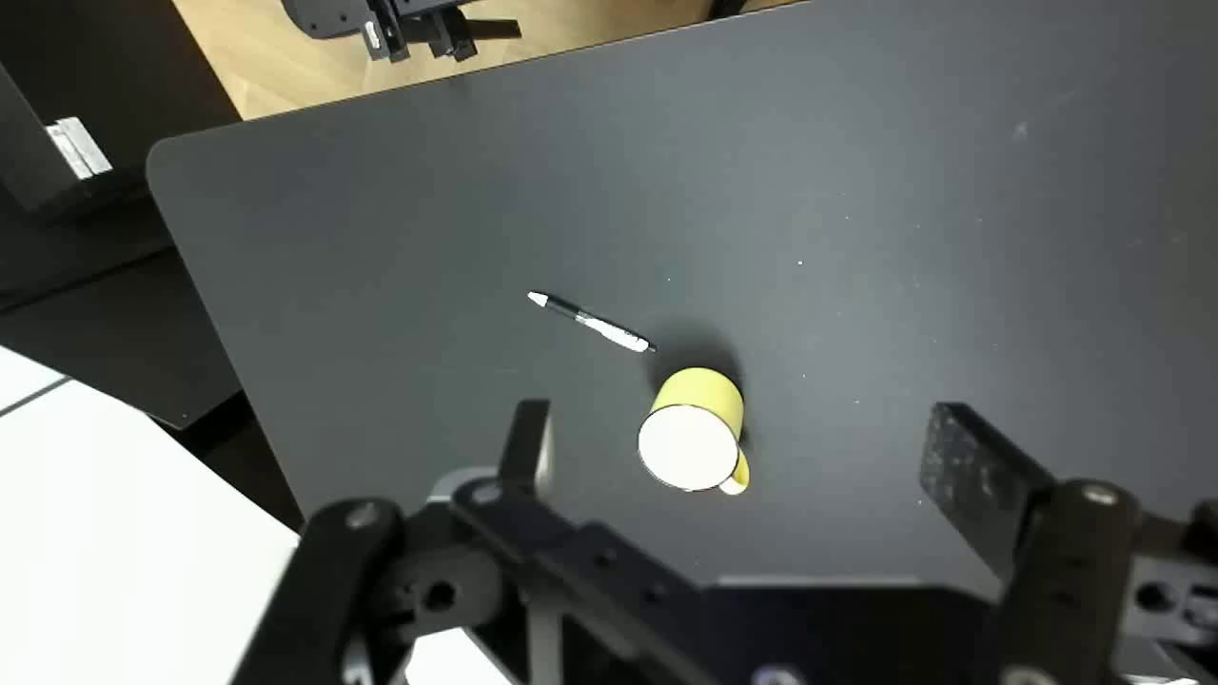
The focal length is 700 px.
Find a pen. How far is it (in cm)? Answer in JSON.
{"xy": [632, 341], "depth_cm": 70.5}
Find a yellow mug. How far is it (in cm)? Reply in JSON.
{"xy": [691, 453], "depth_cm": 64.5}
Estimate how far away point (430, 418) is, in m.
0.828
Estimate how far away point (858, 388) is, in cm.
67.3
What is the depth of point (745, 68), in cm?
57.1
